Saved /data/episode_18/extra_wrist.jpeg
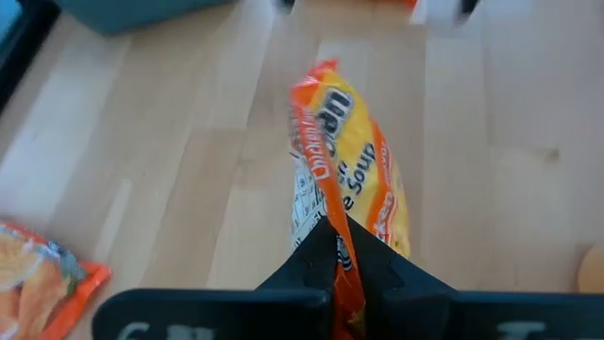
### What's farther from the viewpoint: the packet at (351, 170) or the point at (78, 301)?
The point at (78, 301), I'd say.

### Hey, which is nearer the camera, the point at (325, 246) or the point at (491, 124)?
The point at (325, 246) is closer.

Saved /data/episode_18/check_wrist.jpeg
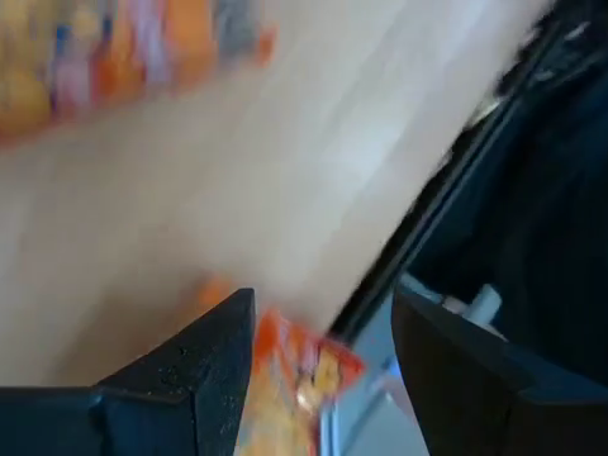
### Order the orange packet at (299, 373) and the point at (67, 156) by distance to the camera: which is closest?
The closer one is the point at (67, 156).

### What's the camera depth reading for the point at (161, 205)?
The point at (161, 205) sits about 165 mm away.

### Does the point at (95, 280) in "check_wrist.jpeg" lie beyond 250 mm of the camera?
No

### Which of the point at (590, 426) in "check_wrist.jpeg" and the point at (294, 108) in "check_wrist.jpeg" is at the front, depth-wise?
The point at (590, 426) in "check_wrist.jpeg" is closest.

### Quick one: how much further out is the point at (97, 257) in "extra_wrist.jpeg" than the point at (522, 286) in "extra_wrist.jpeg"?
The point at (97, 257) in "extra_wrist.jpeg" is farther by 34 mm.

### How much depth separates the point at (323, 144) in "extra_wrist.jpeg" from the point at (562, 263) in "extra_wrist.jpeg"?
Approximately 79 mm.

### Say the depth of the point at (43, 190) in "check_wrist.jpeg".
I'd say 138 mm.

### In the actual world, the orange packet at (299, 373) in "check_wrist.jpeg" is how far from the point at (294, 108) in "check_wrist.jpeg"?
Around 126 mm, point to point.

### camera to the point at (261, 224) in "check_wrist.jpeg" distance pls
198 mm.

